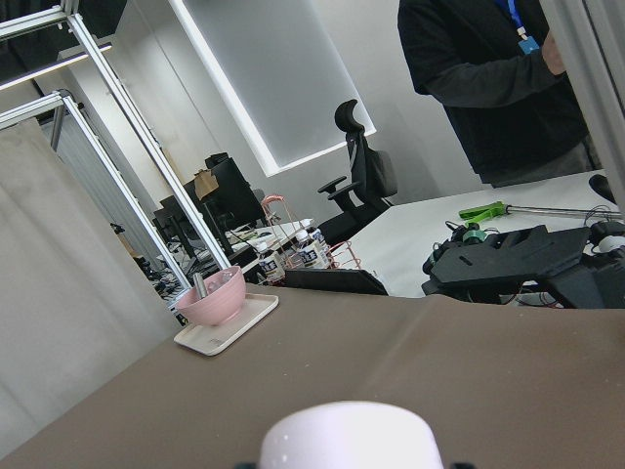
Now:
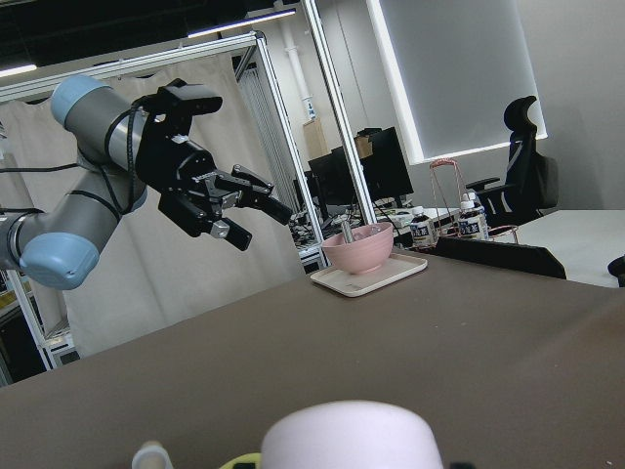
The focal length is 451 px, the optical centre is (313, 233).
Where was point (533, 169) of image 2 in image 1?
[370, 164]
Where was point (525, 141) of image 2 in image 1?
[358, 140]
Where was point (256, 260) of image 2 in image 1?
[122, 325]
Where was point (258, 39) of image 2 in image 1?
[64, 98]
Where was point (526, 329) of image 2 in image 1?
[355, 359]
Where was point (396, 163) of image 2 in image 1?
[243, 190]
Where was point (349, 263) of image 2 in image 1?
[208, 317]
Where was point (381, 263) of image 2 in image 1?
[240, 306]
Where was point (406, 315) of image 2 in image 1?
[261, 365]
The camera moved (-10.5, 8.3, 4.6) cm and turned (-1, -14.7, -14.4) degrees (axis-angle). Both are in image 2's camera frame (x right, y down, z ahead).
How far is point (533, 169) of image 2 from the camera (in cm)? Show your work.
Match in image 1: (370, 164)
Lens distortion: small
Without the rotation = (370, 164) rotated by (1, 14.7, 14.4) degrees = (512, 183)
Disparity in x = 512 − 533 = -21 px
Pixels from centre = 512 − 313 = 199 px
Depth = (focal length × move right − pixels from centre × move ahead) ÷ disparity = (451 × (-10.5) − 199 × 4.6) ÷ (-21) = (-4735.5 − 915.4) ÷ (-21) = -5650.9 ÷ (-21) = 269.1 cm
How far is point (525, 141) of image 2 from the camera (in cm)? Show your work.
Match in image 1: (358, 140)
Lens distortion: small
Without the rotation = (358, 140) rotated by (1, 14.7, 14.4) degrees = (505, 156)
Disparity in x = 505 − 525 = -20 px
Pixels from centre = 505 − 313 = 192 px
Depth = (focal length × move right − pixels from centre × move ahead) ÷ disparity = (451 × (-10.5) − 192 × 4.6) ÷ (-20) = (-4735.5 − 883.2) ÷ (-20) = -5618.7 ÷ (-20) = 280.9 cm
